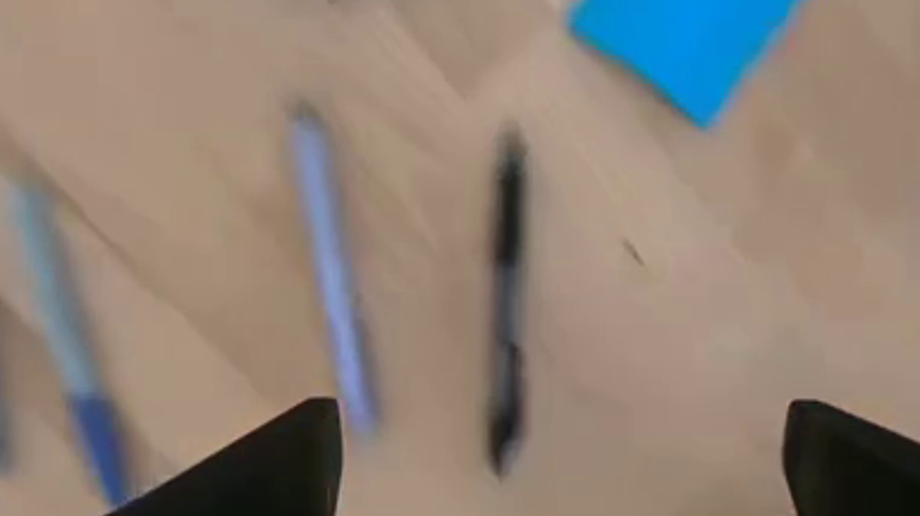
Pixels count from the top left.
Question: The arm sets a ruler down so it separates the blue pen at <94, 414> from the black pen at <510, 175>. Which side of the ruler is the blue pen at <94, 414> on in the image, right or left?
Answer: Left

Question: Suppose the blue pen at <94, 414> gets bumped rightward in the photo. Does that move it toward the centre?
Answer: Yes

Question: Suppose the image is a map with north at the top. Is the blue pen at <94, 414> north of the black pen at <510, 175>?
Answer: No

